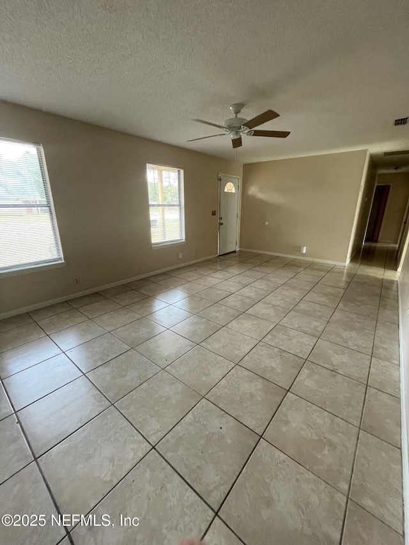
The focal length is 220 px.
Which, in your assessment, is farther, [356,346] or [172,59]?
[356,346]

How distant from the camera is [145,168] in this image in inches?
152

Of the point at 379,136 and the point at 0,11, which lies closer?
the point at 0,11

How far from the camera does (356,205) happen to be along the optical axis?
15.2 ft

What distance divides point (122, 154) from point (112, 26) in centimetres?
223

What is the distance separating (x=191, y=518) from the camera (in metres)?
1.00

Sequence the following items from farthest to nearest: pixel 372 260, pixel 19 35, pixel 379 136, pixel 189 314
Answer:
pixel 372 260 > pixel 379 136 > pixel 189 314 > pixel 19 35

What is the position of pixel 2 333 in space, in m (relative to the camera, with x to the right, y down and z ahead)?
(-2.28, 0.69, 2.46)

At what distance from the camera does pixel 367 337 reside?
234 cm

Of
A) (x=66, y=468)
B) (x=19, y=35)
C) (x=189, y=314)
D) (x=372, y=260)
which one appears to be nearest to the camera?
(x=66, y=468)

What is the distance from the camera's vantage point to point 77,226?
318cm

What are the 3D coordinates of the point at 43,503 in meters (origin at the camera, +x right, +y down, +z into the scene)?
(-0.78, 1.13, 1.06)

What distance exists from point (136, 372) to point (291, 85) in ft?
9.84

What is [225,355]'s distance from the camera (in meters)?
2.07

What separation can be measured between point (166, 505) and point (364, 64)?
10.7ft

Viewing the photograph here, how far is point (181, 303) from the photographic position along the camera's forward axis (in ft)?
10.4

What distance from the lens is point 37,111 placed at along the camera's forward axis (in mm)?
2625

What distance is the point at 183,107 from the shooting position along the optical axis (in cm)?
255

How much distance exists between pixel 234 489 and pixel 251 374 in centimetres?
81

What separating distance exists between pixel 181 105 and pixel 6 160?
6.95ft

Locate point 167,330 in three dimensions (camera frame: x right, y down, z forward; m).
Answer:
(-0.42, 0.66, 2.51)

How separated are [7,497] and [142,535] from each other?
0.71 metres

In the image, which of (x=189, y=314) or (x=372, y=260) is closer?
(x=189, y=314)
